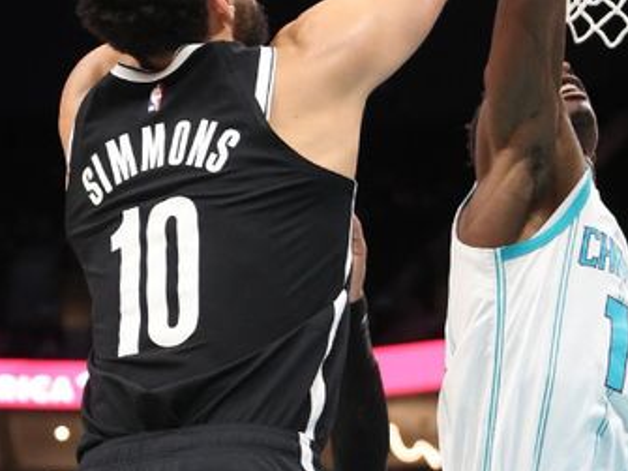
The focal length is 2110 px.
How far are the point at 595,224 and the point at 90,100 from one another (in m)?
1.16

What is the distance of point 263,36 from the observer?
11.1 feet

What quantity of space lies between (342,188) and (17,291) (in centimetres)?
1842

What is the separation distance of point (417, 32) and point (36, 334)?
639 inches

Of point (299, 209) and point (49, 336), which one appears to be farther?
point (49, 336)

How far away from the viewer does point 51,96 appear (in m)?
22.4

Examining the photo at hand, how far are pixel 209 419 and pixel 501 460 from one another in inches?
43.7

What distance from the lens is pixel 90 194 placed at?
3.20m

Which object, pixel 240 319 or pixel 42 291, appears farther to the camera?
pixel 42 291

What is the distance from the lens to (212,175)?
3063 millimetres

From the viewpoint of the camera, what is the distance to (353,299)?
4.11 m

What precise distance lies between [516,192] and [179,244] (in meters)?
1.11

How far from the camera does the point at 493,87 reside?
158 inches

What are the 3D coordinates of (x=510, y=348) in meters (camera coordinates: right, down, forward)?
(0.37, 0.21, 3.98)

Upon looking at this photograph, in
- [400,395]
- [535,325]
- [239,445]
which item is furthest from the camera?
[400,395]

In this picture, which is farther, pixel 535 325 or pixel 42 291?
pixel 42 291

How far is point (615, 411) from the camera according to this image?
3.95m

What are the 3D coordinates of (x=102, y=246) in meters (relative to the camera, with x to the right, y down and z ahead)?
(-0.32, 0.02, 3.17)

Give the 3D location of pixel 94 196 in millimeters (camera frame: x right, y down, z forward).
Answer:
(-332, -60, 3195)

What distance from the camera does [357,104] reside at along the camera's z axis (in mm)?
3060

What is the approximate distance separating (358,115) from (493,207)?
3.14 feet

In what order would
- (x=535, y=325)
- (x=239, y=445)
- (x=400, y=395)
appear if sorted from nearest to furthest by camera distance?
(x=239, y=445) < (x=535, y=325) < (x=400, y=395)

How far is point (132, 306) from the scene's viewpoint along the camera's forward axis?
3.06 metres
